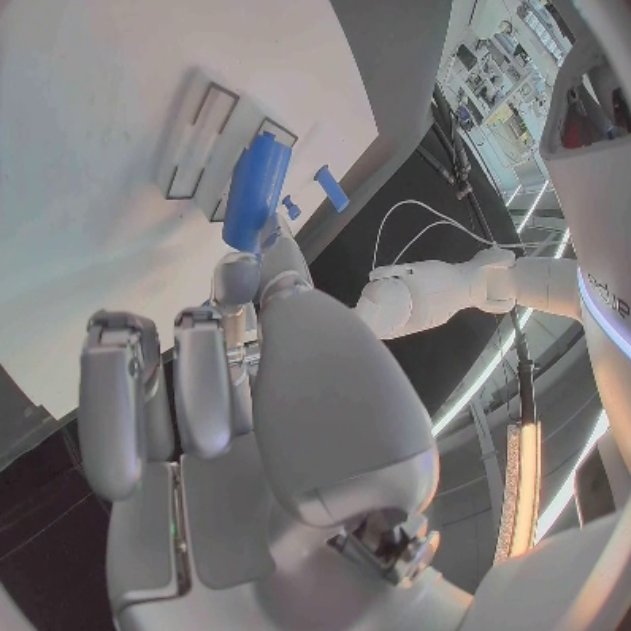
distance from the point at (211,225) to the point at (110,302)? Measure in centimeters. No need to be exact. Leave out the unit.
10

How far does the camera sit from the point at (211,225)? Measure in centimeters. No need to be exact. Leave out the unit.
16

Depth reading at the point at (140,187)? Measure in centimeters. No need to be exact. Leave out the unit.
8

